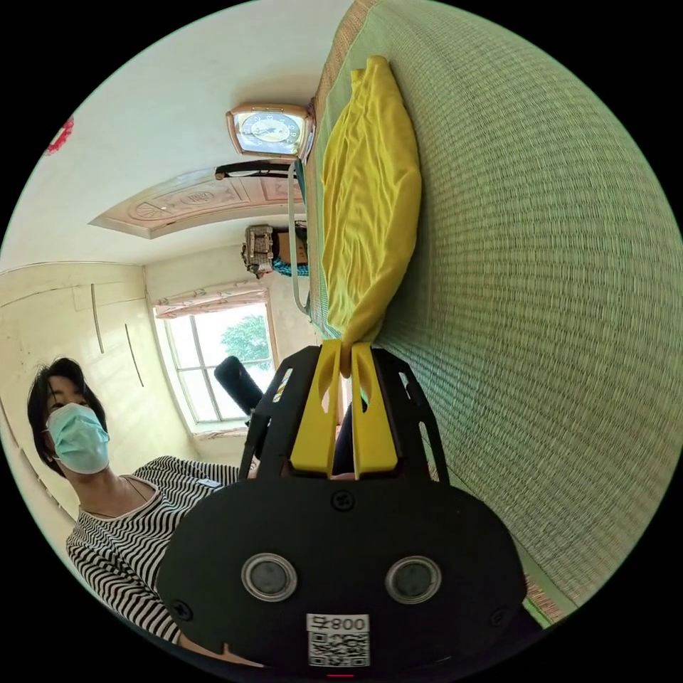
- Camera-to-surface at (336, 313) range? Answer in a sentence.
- The distance from the camera to the surface at (336, 313) comes out to 433 mm.
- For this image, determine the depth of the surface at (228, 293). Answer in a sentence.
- From the look of it, the surface at (228, 293) is 2838 mm from the camera.
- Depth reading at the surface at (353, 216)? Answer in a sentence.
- The camera sees the surface at (353, 216) at a depth of 298 mm.
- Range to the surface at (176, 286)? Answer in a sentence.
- The depth of the surface at (176, 286) is 2599 mm.
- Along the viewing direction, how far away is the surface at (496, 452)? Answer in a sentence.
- Seen from the camera, the surface at (496, 452) lies at a depth of 104 mm.
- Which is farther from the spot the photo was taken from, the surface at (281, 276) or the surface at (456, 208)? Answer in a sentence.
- Of the surface at (281, 276) and the surface at (456, 208), the one farther from the camera is the surface at (281, 276).
